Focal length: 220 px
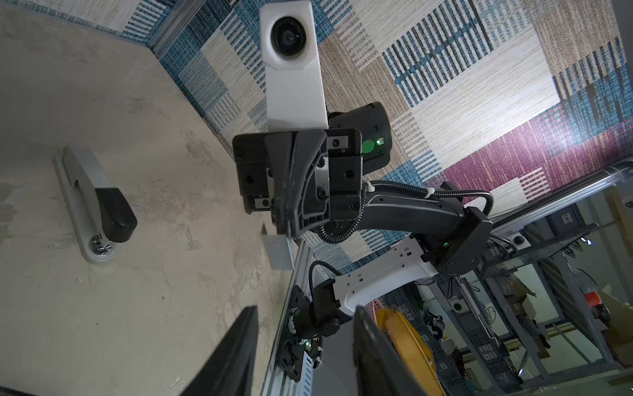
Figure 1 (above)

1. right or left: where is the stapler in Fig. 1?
left
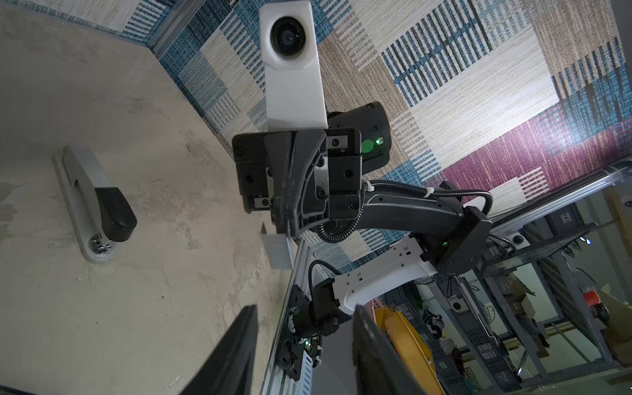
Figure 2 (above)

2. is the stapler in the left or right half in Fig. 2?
left
